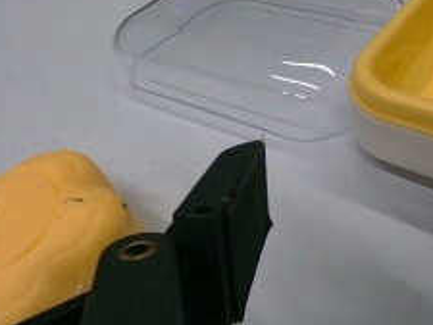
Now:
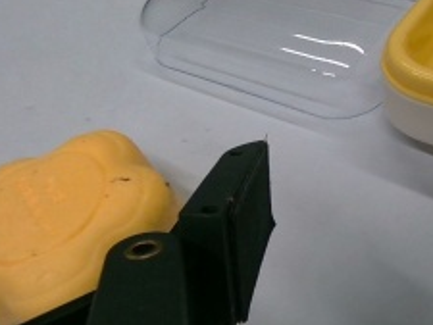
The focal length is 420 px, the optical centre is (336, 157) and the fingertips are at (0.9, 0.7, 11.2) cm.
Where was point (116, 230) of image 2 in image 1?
[65, 252]
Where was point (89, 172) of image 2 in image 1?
[42, 192]
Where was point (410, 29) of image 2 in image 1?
[378, 52]
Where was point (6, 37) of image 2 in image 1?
out of view
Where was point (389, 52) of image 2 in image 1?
[356, 75]
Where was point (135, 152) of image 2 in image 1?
[95, 173]
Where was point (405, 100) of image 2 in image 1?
[373, 122]
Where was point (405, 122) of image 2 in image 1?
[374, 144]
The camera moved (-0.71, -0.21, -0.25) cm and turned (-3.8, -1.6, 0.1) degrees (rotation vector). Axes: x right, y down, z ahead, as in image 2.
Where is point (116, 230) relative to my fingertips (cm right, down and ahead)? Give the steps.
Same point in image 1: (65, 252)
Lens distortion: small
Without the rotation = (65, 252) rotated by (3.8, 1.6, -0.1) degrees = (85, 222)
Shift in x = 85 - 116 = -31 px
Pixels from centre = 85 - 336 = -251 px
Depth = (focal length * move right - pixels from centre * move ahead) / shift = (420 * (-0.71) - (-251) * (-0.25)) / (-31) = (-298.2 - 62.75) / (-31) = -360.95 / (-31) = 11.6 cm
Right of the camera = (x - centre x) * depth / focal length = (116 - 336) * 11.6 / 420 = -6.1 cm
Down from the camera = (y - centre y) * depth / focal length = (230 - 157) * 11.6 / 420 = 2.0 cm
Offset = (right, down, depth) - fingertips = (-6.1, 2.0, 11.6) - (0.9, 0.7, 11.2) = (-7.0, 1.3, 0.4) cm
Is that point where the fingertips would close? no
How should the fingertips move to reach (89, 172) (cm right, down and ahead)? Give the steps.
Same point in image 1: (42, 192)
Lens distortion: small
Without the rotation = (42, 192) rotated by (3.8, 1.6, -0.1) degrees = (60, 164)
Shift in x = 60 - 89 = -29 px
Pixels from centre = 60 - 336 = -276 px
Depth = (focal length * move right - pixels from centre * move ahead) / shift = (420 * (-0.71) - (-276) * (-0.25)) / (-29) = (-298.2 - 69) / (-29) = -367.2 / (-29) = 12.7 cm
Right of the camera = (x - centre x) * depth / focal length = (89 - 336) * 12.7 / 420 = -7.5 cm
Down from the camera = (y - centre y) * depth / focal length = (172 - 157) * 12.7 / 420 = 0.5 cm
Offset = (right, down, depth) - fingertips = (-7.5, 0.5, 12.7) - (0.9, 0.7, 11.2) = (-8.4, -0.2, 1.5) cm
Is that point where the fingertips would close? no
